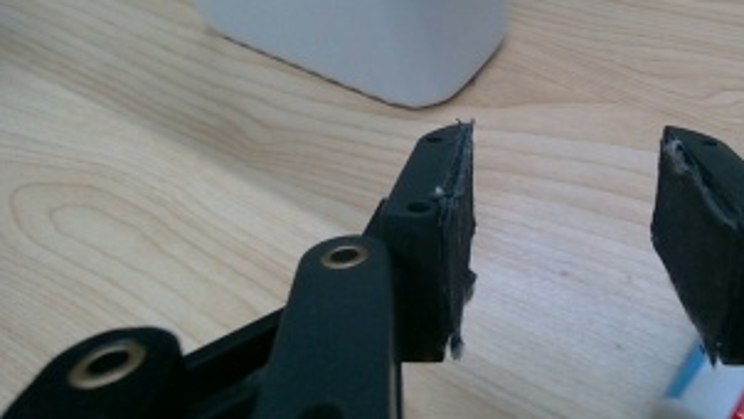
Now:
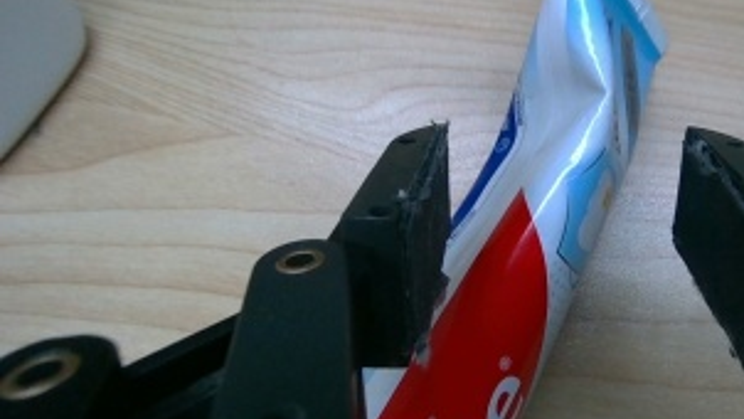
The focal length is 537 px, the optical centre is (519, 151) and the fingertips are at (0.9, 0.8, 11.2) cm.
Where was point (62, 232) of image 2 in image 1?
[499, 142]
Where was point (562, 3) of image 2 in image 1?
out of view
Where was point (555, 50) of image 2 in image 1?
out of view
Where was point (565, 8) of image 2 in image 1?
out of view
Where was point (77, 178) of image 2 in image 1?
[504, 113]
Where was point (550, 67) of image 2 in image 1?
out of view
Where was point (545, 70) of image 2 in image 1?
out of view
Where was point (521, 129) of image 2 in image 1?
out of view
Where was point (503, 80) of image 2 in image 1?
out of view
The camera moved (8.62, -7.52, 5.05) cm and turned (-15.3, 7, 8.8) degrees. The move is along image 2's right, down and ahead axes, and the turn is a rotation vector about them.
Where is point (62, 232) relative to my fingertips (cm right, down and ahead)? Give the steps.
Same point in image 1: (499, 142)
Lens distortion: small
Without the rotation = (499, 142) rotated by (15.3, -7, -8.8) degrees = (418, 2)
Shift in x = 418 - 62 = 356 px
Pixels from centre = 418 - 519 = -101 px
Depth = (focal length × move right - pixels from centre × move ahead) / shift = (537 × 8.62 - (-101) × 5.05) / 356 = (4628.94 - (-510.05)) / 356 = 5138.99 / 356 = 14.4 cm
Right of the camera = (x - centre x) × depth / focal length = (62 - 519) × 14.4 / 537 = -12.3 cm
Down from the camera = (y - centre y) × depth / focal length = (232 - 151) × 14.4 / 537 = 2.2 cm
From the fingertips = (right, down, depth) - fingertips = (-12.3, 2.2, 14.4) - (0.9, 0.8, 11.2) = (-13.2, 1.4, 3.2) cm
Between the fingers? no
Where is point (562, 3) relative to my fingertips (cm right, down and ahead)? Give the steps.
Same point in image 1: out of view, so can't triangulate
Estimated depth ≈ 11.8 cm
Right of the camera = (x - centre x) × depth / focal length = (562 - 519) × 11.8 / 537 = 0.9 cm
Down from the camera = (y - centre y) × depth / focal length = (3 - 151) × 11.8 / 537 = -3.3 cm
From the fingertips = (right, down, depth) - fingertips = (0.9, -3.3, 11.8) - (0.9, 0.8, 11.2) = (0.0, -4.1, 0.6) cm
Between the fingers? no
